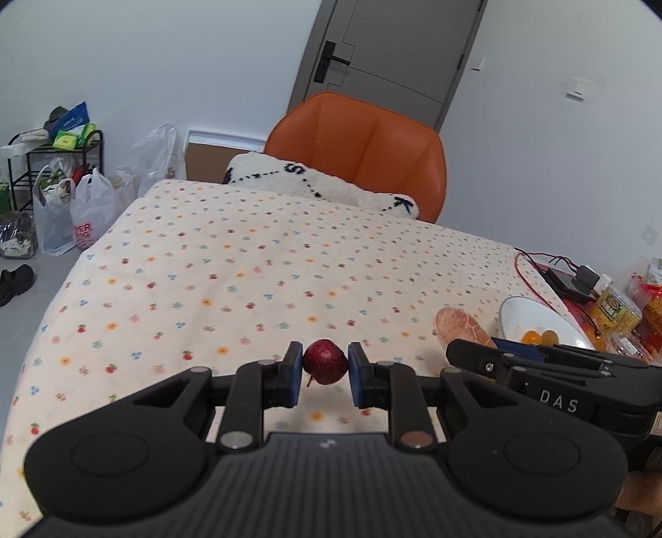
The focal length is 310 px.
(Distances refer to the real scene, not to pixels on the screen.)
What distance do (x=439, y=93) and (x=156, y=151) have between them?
1.538 metres

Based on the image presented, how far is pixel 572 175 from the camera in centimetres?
82.2

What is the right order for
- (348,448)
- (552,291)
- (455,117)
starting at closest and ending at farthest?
(348,448) → (552,291) → (455,117)

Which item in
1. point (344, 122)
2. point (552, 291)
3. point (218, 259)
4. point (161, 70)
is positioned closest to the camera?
point (218, 259)

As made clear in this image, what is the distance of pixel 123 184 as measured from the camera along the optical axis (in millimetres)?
1193

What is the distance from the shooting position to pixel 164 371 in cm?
17.5

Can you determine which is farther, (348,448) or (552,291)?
(552,291)

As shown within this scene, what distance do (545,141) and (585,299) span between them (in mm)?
794

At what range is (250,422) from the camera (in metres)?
0.068

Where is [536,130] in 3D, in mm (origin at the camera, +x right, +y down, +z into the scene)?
(876, -617, 964)

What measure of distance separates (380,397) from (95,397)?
0.556 ft

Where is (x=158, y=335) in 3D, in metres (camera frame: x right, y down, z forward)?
(-0.122, 0.042, 0.196)

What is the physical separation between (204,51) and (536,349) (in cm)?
166.3

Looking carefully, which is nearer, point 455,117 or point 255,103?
point 255,103

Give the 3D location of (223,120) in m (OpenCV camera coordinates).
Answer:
(-0.536, -0.808, 1.377)

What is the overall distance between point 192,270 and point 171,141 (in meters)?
1.267

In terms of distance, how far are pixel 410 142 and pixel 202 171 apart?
1108 mm

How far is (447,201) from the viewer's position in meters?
1.523

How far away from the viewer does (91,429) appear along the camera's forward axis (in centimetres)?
5.0

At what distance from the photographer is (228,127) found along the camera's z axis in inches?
55.44

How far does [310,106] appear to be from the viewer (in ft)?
2.386

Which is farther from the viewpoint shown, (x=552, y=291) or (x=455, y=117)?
(x=455, y=117)

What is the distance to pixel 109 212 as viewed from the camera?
3.512 feet
